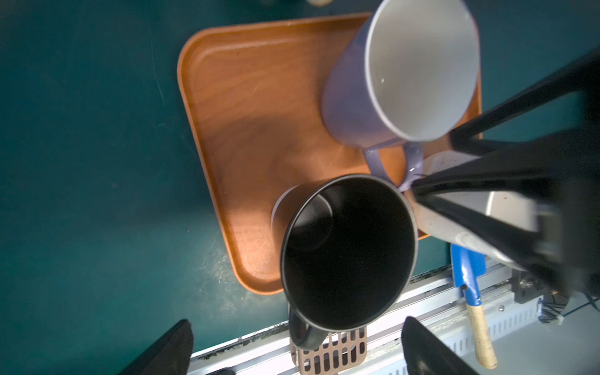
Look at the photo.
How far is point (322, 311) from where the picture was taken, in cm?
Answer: 12.6 centimetres
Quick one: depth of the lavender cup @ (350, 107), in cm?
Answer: 14.8 centimetres
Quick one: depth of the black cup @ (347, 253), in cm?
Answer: 17.9 centimetres
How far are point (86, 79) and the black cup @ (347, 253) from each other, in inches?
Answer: 9.5 inches
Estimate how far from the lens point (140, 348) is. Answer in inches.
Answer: 7.8 inches
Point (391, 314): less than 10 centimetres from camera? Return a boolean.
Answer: False
